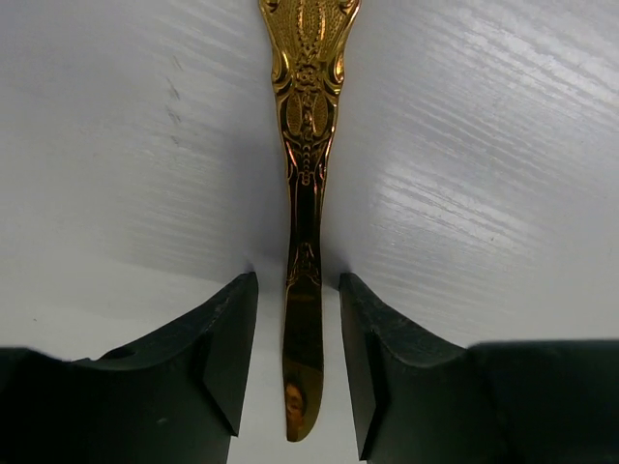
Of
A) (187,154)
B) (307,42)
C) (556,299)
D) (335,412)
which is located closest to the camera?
(307,42)

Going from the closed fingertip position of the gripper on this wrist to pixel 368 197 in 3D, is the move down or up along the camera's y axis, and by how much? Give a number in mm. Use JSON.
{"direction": "up", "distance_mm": 30}

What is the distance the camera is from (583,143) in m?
0.117

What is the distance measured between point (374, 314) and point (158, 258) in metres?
0.089

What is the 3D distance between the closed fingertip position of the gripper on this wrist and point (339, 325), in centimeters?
3.0

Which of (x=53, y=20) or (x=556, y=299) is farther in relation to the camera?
(x=556, y=299)

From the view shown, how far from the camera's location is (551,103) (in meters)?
0.111

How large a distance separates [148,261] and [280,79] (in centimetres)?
8.6

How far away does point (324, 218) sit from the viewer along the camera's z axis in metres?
0.133

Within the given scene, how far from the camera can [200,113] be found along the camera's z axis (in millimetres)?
114

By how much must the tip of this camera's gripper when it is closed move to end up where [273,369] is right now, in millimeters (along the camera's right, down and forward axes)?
(-13, 46, 29)

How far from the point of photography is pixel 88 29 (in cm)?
10.2

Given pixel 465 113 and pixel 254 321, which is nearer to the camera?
pixel 465 113

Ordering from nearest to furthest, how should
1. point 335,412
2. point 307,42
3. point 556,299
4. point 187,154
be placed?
1. point 307,42
2. point 187,154
3. point 556,299
4. point 335,412

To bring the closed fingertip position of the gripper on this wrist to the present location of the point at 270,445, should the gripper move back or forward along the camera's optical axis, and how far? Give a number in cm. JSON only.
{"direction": "forward", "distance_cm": 6.6}

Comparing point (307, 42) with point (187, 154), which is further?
point (187, 154)

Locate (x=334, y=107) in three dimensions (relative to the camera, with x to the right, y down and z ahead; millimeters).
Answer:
(6, -37, 109)

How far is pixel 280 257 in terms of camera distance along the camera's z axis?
143 mm

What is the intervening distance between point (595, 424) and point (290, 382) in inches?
6.28

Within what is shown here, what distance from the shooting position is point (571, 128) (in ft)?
0.376

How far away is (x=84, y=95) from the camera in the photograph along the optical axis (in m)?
0.112

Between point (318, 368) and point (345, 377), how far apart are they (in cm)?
1.9

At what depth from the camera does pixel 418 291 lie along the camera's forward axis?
5.95 inches

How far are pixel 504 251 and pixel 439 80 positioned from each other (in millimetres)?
69

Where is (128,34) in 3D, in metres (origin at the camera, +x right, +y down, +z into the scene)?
(-0.050, -0.056, 0.103)

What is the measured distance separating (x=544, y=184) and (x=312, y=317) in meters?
0.096

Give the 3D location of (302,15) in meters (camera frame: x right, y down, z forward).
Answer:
(-0.003, -0.056, 0.096)
